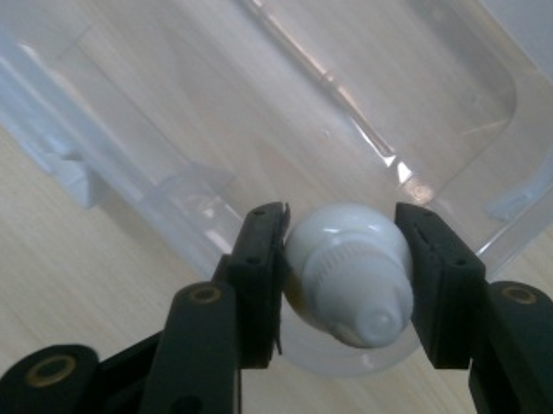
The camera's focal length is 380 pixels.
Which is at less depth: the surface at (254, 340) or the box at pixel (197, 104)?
the surface at (254, 340)
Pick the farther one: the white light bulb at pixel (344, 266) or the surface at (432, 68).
the surface at (432, 68)
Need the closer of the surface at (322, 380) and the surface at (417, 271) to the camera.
the surface at (417, 271)
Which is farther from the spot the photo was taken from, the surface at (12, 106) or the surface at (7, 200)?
the surface at (7, 200)
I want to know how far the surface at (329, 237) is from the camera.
8.4 cm
